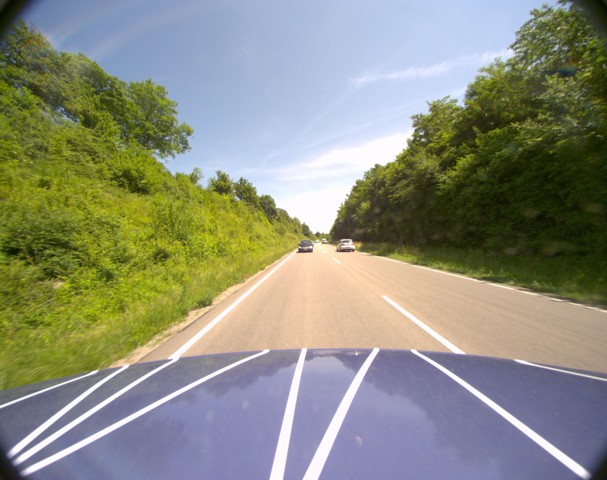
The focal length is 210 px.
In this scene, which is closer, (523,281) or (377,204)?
(523,281)

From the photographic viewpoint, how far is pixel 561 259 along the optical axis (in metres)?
8.97

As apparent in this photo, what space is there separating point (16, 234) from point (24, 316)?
3.00 meters

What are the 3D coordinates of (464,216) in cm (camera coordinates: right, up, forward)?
(1089, 175, 1449)

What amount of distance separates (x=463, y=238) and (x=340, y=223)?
5989cm

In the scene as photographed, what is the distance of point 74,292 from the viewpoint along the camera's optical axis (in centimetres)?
609

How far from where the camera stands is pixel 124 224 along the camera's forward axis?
30.1 ft

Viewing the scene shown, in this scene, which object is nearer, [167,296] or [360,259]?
[167,296]

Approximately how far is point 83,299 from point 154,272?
3.16 meters

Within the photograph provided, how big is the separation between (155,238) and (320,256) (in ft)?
44.5

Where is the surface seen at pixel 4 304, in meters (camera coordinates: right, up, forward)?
(-6.58, -1.37, 4.68)

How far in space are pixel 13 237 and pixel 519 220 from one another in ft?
65.4

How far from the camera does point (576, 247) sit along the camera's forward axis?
974 cm

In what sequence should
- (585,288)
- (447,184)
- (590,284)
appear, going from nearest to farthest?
(585,288) < (590,284) < (447,184)

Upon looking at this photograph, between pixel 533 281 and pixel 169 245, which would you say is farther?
pixel 169 245

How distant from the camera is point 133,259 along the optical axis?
850 cm

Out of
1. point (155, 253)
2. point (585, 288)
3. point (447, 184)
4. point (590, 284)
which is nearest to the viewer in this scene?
point (585, 288)

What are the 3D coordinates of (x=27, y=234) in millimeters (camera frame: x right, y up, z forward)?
(-7991, 211, 6149)

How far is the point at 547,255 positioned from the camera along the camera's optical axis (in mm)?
9906

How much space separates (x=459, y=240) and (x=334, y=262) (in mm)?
8745

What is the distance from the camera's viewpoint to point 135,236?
10.8 meters

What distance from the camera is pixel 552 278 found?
7.72 m

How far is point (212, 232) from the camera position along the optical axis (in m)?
19.2
